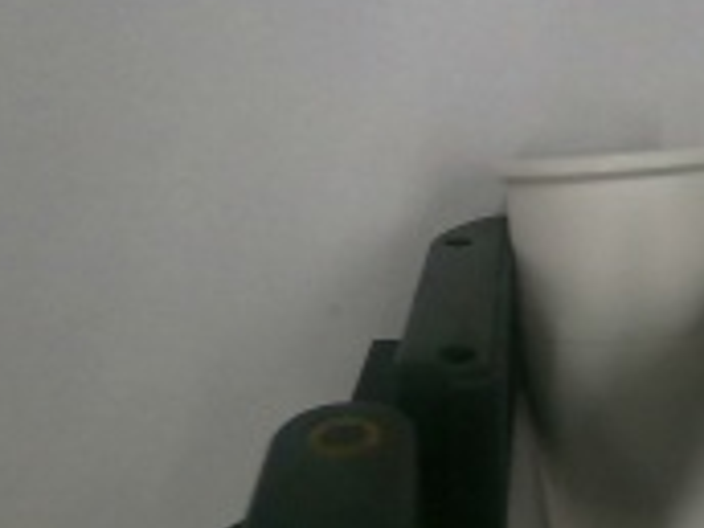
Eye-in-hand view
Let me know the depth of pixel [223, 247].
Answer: By my estimate, pixel [223, 247] is 11.0 centimetres from the camera.
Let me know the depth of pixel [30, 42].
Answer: By my estimate, pixel [30, 42] is 10.9 centimetres from the camera.
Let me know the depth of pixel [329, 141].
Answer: By my estimate, pixel [329, 141] is 10.8 centimetres from the camera.
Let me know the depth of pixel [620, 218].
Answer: By my estimate, pixel [620, 218] is 8.0 centimetres from the camera.
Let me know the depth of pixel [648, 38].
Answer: By my estimate, pixel [648, 38] is 10.5 centimetres from the camera.
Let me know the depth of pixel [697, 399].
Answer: By my estimate, pixel [697, 399] is 8.2 centimetres from the camera.
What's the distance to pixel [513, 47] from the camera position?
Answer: Looking through the camera, pixel [513, 47] is about 10.6 centimetres away.
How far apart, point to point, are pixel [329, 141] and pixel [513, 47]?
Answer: distance from pixel [329, 141] to pixel [513, 47] is roughly 2.5 centimetres
